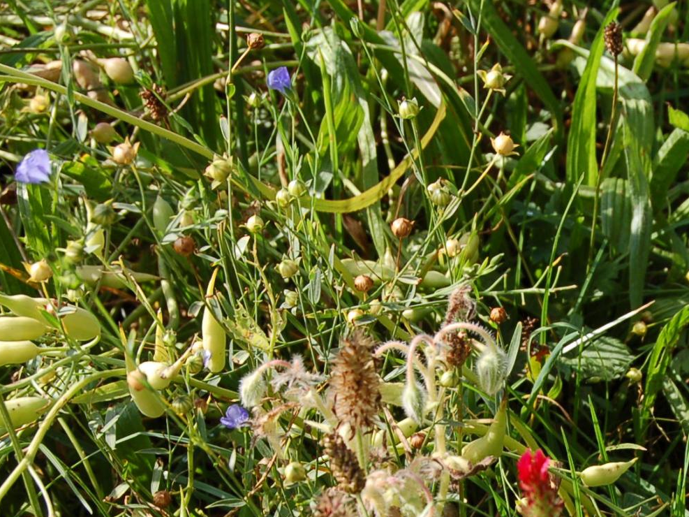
the brown flower spike @ <356, 384> span across (inches) ... 0.6
est. length of the brown flower spike @ <356, 384> (inches) ... 1.3
point-to-point distance the brown flower spike @ <356, 384>–the dried flower head @ <540, 508> (inches) ... 2.9
estimated depth of the brown flower spike @ <356, 384> (inches) ... 24.4
